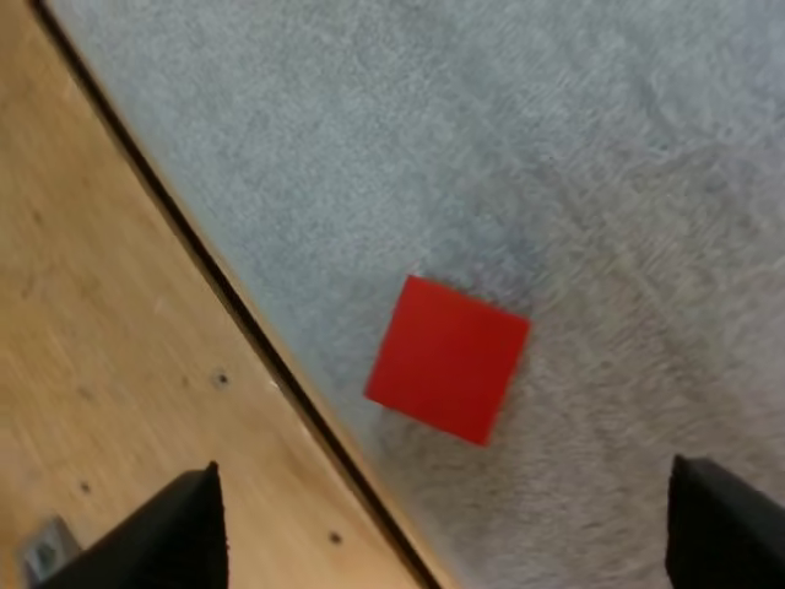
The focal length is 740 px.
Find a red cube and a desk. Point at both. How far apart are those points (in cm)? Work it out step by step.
Red cube: pixel (448, 358), depth ≈ 22.0 cm
Desk: pixel (99, 308), depth ≈ 28.3 cm
Difference across the image ≈ 12.8 cm
Depth difference = 28.3 - 22.0 = 6.3 cm
Straight-line distance = √(difference across the image² + depth difference²) = √(12.8² + 6.3²) = 14.3 cm
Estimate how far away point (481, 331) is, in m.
0.219
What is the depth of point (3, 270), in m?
0.290
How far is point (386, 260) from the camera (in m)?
0.263
